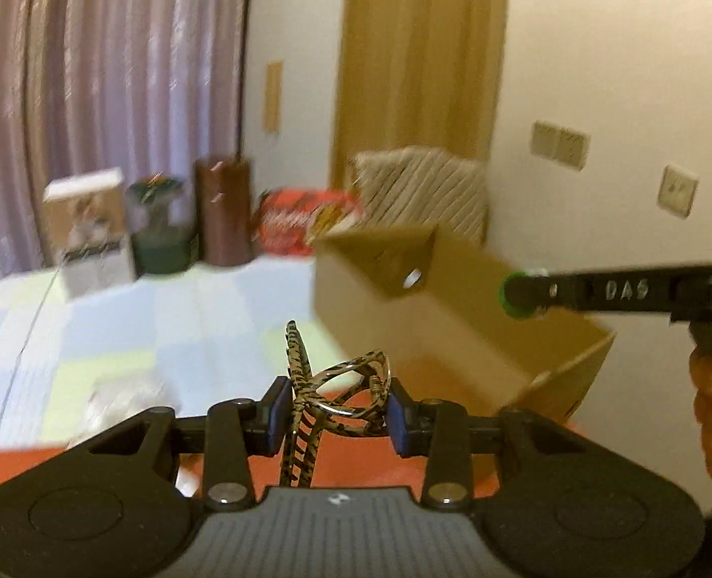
Q: Let me know the depth of the open cardboard box near (448, 307). Measure in cm.
A: Around 60.1cm.
Q: Could you estimate how far the red mat near (344, 458) is from the camera? Measure in cm.
A: Around 34.6cm.
Q: Of the spot at pixel (117, 323) and the spot at pixel (160, 237), which has the smaller depth?
A: The spot at pixel (117, 323).
Q: please estimate depth for the spot at pixel (655, 399)
Measure in cm.
A: Around 66.0cm.
Q: Tell me whether the spot at pixel (78, 353) is closer to the camera than the spot at pixel (164, 267).
A: Yep.
